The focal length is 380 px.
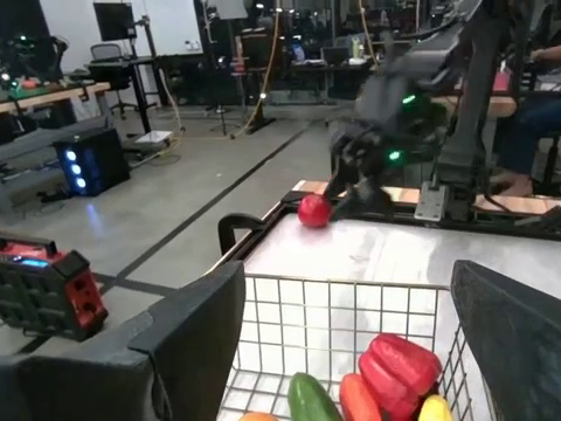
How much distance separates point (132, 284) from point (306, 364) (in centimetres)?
182.7

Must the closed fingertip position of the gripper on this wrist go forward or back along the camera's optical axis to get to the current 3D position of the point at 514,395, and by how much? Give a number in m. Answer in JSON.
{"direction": "back", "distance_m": 0.034}

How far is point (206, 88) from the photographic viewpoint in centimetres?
500.4

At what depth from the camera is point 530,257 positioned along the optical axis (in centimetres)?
61.1

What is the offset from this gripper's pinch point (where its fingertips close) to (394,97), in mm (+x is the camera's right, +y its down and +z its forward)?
(119, -157, 341)

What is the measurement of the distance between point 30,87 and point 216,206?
184.7 centimetres

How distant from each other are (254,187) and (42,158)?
1.840 meters

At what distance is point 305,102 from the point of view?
15.829 ft

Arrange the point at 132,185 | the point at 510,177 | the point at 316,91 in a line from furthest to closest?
the point at 316,91 > the point at 132,185 > the point at 510,177

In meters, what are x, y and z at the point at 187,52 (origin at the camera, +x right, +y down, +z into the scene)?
(-1.153, -1.983, 4.857)

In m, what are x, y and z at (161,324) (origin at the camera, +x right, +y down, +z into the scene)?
(-0.021, 0.020, 0.069)

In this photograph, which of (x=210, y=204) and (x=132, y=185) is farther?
(x=132, y=185)

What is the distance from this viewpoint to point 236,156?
3.874 metres

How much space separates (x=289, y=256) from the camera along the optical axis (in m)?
0.692

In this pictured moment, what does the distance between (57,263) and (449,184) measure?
1.572 meters

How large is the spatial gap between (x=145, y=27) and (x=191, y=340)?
4193 millimetres

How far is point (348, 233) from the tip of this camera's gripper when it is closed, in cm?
64.6

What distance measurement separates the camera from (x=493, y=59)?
0.547 metres

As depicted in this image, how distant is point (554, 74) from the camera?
2.105 m

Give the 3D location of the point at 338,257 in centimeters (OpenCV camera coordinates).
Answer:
(10.4, 8.5, 67.1)

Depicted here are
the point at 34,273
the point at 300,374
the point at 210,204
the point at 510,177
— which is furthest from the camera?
the point at 210,204

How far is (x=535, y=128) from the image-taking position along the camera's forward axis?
6.506 ft

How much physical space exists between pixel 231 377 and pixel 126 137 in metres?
4.126

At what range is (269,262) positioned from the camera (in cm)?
68.2

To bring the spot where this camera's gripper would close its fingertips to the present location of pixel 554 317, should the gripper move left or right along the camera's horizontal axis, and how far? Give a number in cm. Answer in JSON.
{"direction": "right", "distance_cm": 3.1}

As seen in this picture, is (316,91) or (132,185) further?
(316,91)

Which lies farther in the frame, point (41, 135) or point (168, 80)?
point (168, 80)
